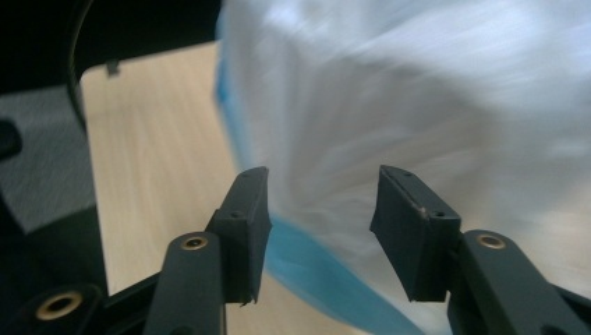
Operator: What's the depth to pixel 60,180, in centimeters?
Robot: around 114.0 cm
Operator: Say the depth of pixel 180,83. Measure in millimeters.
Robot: around 515 mm
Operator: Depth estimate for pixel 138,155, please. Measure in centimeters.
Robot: around 40.8 cm
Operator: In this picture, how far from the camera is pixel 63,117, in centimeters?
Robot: around 135.6 cm
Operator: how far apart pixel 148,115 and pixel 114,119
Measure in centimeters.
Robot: around 4.8 cm
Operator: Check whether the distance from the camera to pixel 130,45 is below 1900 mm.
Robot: yep
